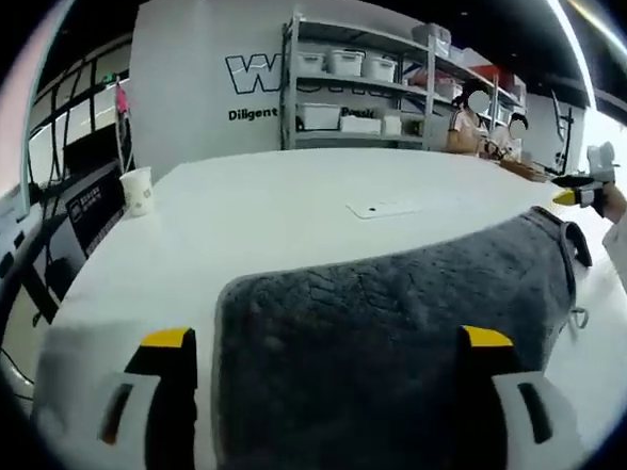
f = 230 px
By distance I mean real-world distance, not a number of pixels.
Question: I want to know how far the spot at pixel 324,243 is from the spot at pixel 319,146. No need to be exact. Reply in plain English.
Answer: ~228 centimeters

Question: Estimate the real-world distance between the spot at pixel 260,79 and the spot at pixel 448,168. No need to be exact. Reply in plain English.
Answer: It comes to 218 centimeters.

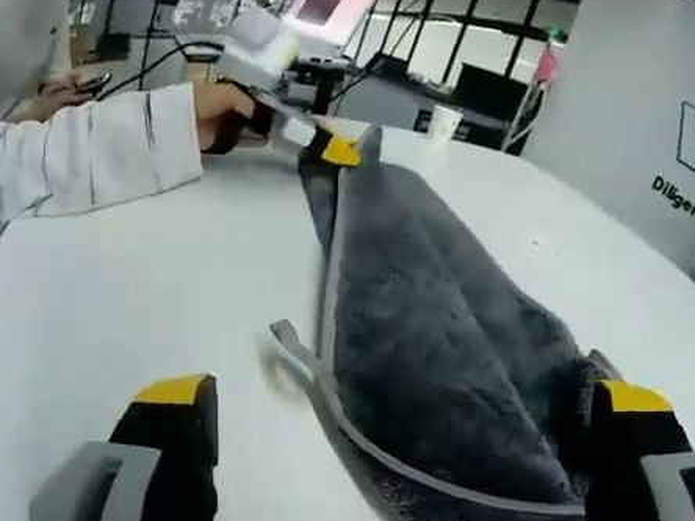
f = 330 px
Question: I want to know how far the spot at pixel 337,130 is from the spot at pixel 354,105. No need to be exact. Reply in plain English.
Answer: ~225 centimeters

Question: Estimate the real-world distance between the spot at pixel 440,91 and the spot at pixel 443,8. No need to be exact. Reply in plain English.
Answer: It comes to 251 centimeters.

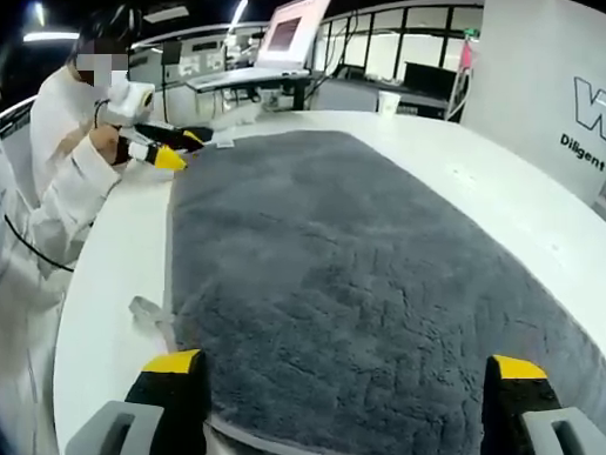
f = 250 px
Question: I want to know how far the spot at pixel 438,179 is from the spot at pixel 361,107. No need to be exact. Reply in plain English.
Answer: ~216 centimeters

Question: Estimate the real-world distance between the spot at pixel 246,187 and the spot at pixel 389,194. No need to be exact. Reply in plain English.
Answer: It comes to 18 centimeters.

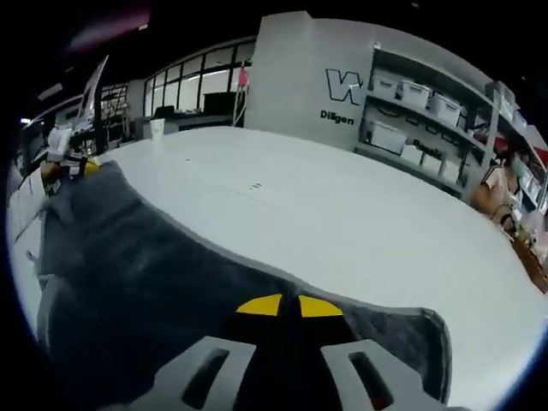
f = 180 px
Question: I want to know how far the spot at pixel 366,144 is from the spot at pixel 292,100. No need to be exact. Reply in plain English.
Answer: ~127 centimeters

Question: Estimate the real-world distance between the spot at pixel 362,134 and the spot at pixel 199,187. No need to be exact. Reply in plain English.
Answer: It comes to 211 centimeters.

